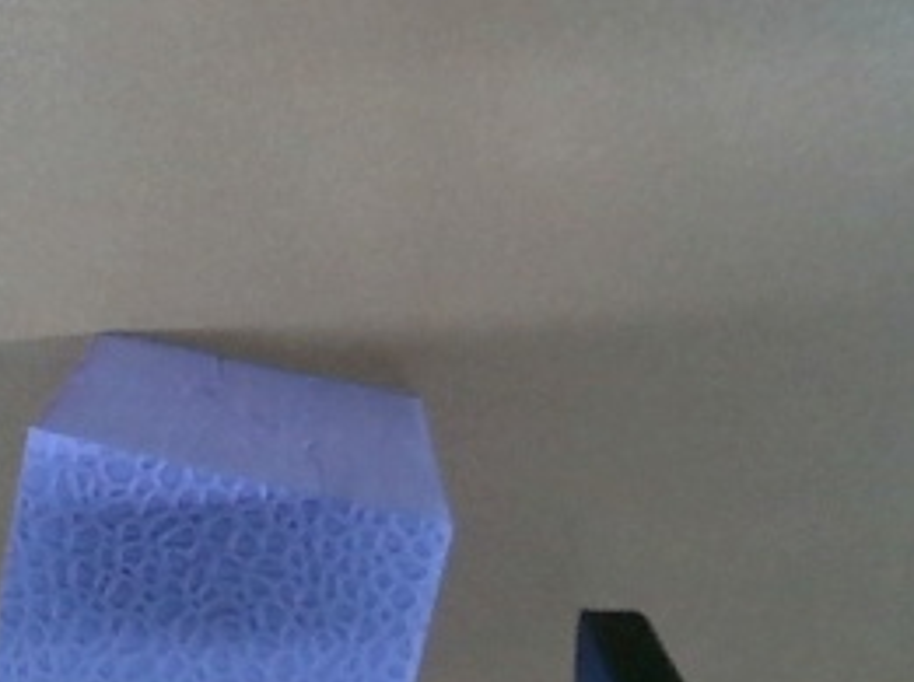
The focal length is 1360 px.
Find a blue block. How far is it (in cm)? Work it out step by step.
Pixel: (232, 529)
Opposite edges: (7, 566), (417, 656)
Apparent size = √((417 - 7)² + (656 - 566)²) = 420 px
Actual size ≈ 5.9 cm
Distance from the camera = focal length · actual size / apparent size = 1360 · 5.9 / 420 = 19.1 cm
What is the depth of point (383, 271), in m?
0.24
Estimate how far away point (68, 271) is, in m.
0.25
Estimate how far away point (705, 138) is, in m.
0.24
